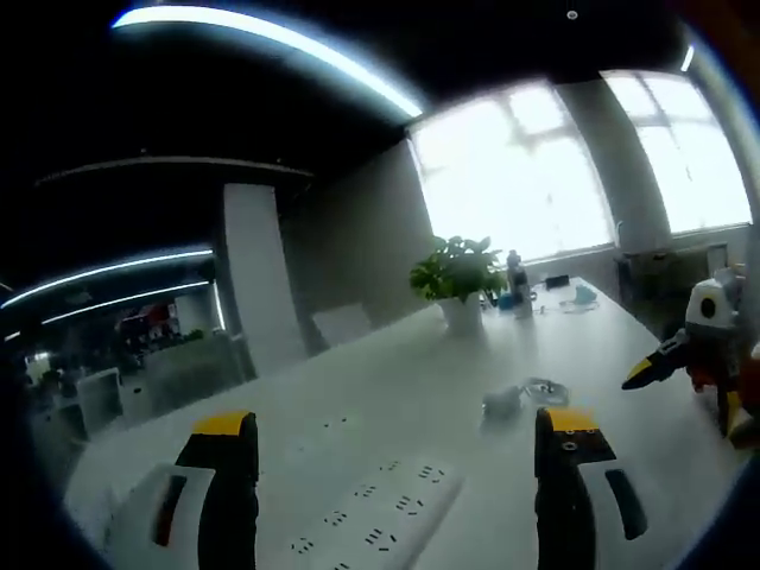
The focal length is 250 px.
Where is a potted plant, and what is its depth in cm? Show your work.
Position in the image: (453, 278)
Edge pixels: (440, 306), (489, 238)
Span in the image = √((489 - 440)² + (306 - 238)²) = 84 px
Actual span ≈ 31.5 cm
Depth = focal length · actual span / span in the image = 250 · 31.5 / 84 = 93.8 cm
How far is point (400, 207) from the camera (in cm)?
260.0
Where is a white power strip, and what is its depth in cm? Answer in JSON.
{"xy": [410, 510], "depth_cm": 16.2}
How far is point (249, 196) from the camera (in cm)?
249.0
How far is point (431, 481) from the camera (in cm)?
19.5
